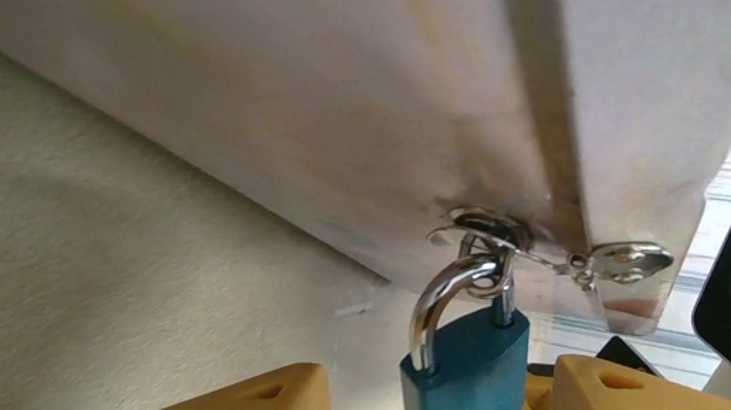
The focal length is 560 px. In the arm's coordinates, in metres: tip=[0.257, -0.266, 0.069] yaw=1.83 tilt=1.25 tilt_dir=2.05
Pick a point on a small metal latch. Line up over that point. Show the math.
Small metal latch: pixel (487, 230)
Going straight down, the gripper lands at: (185, 328)
Offset right in the picture ≈ 0.010 m
Offset up in the picture ≈ 0.024 m
Picture right, in the arm's axes = (cos(yaw), sin(yaw)) = (cos(1.83), sin(1.83)) = (-0.256, 0.967)
Picture up, in the arm's axes = (-sin(yaw), cos(yaw)) = (-0.967, -0.256)
Move = offset right × picture right + offset up × picture up = 0.010 × (-0.256, 0.967) + 0.024 × (-0.967, -0.256) = (-0.026, 0.004) m
New position = tip + move = (0.257, -0.266) + (-0.026, 0.004) = (0.231, -0.262) m
Length of the move = √((-0.026)² + 0.004²) = 0.026 m
Already lined up (within 0.02 m)? 0.026 ≥ 0.02, so no
